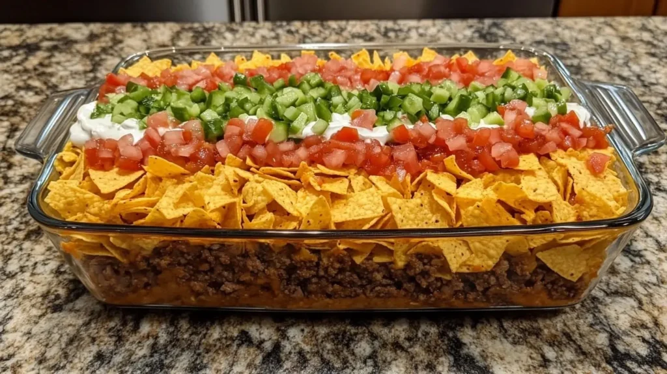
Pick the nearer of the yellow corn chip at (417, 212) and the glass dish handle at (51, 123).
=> yellow corn chip
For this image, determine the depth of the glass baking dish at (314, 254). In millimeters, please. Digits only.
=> 464
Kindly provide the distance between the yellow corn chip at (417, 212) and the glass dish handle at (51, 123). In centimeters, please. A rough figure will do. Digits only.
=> 25
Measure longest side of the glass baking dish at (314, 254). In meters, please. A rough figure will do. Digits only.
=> 0.34
